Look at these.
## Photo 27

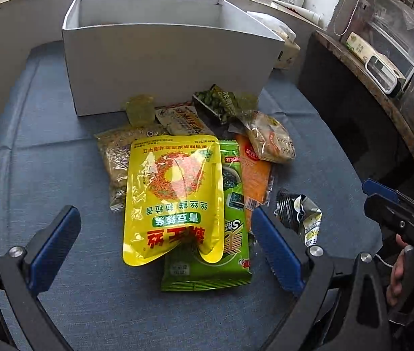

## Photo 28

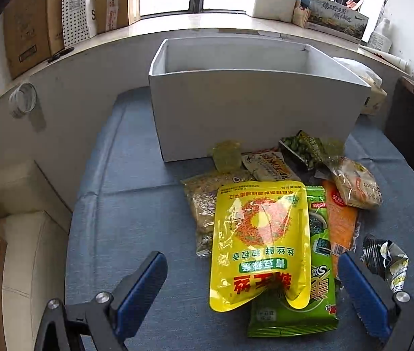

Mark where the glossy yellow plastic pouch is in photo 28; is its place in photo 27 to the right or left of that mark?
left

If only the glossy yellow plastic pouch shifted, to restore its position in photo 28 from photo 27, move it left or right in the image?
right

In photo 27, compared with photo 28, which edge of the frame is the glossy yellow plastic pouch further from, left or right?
right

